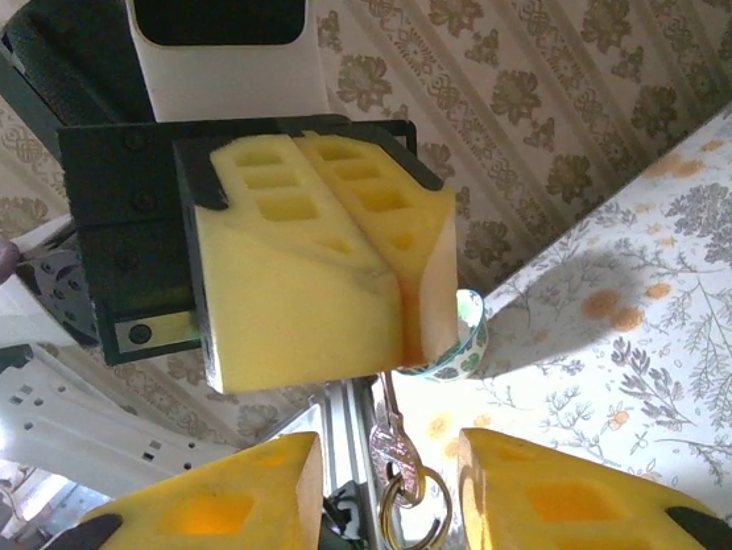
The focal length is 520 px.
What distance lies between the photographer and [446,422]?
529 mm

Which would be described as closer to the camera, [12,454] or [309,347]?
[309,347]

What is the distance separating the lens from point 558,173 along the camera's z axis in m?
0.683

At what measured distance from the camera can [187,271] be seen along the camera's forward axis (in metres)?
0.141

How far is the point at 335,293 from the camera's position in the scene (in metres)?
0.078

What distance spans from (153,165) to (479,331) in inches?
17.21

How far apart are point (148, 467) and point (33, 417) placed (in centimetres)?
9.0

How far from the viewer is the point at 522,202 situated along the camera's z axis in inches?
27.25

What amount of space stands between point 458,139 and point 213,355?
1.995 feet

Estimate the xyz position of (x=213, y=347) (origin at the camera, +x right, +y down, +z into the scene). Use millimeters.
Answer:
(-26, 13, 90)

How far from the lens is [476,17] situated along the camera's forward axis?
602 millimetres

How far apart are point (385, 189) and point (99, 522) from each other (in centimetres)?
7.1

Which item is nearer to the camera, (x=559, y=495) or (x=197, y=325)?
(x=559, y=495)

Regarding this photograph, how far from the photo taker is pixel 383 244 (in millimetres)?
84

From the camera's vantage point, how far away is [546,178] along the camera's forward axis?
0.684 meters

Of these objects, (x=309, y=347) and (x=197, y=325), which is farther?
(x=197, y=325)

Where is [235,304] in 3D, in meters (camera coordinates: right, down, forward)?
(-0.021, 0.005, 0.085)
